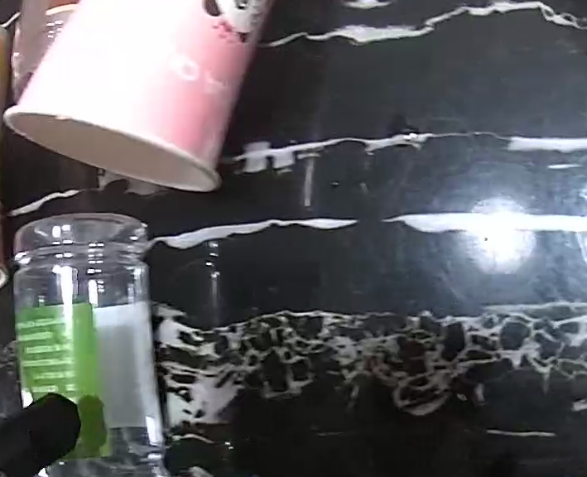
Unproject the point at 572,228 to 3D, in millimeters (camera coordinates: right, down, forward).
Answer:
(97, -7, 160)

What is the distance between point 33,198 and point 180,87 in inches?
6.53

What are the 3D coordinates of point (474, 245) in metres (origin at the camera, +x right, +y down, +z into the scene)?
(0.064, 0.001, 0.173)

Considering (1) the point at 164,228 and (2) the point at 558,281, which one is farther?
(1) the point at 164,228

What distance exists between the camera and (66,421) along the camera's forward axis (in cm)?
14.1

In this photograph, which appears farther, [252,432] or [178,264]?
[178,264]

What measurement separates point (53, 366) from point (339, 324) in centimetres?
11.2

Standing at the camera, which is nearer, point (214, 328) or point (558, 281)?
point (558, 281)

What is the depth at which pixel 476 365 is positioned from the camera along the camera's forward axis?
16.7cm

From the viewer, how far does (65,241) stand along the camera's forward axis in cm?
18.5

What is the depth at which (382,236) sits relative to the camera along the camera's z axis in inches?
7.38

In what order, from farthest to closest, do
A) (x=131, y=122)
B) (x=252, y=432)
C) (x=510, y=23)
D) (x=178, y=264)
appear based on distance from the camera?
(x=178, y=264)
(x=252, y=432)
(x=510, y=23)
(x=131, y=122)

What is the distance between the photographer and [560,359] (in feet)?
0.510

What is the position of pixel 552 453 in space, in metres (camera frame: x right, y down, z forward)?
(0.091, 0.075, 0.152)

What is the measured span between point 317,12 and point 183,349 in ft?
0.520

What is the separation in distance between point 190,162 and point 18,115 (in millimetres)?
66

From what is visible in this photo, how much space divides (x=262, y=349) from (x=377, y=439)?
0.059 m

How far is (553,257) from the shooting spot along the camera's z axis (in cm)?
16.1

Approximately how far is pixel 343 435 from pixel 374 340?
3.9 cm

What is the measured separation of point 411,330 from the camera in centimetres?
17.9

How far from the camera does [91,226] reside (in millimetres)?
191

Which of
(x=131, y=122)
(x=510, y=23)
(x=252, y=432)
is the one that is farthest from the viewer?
(x=252, y=432)

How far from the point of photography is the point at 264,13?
0.626ft
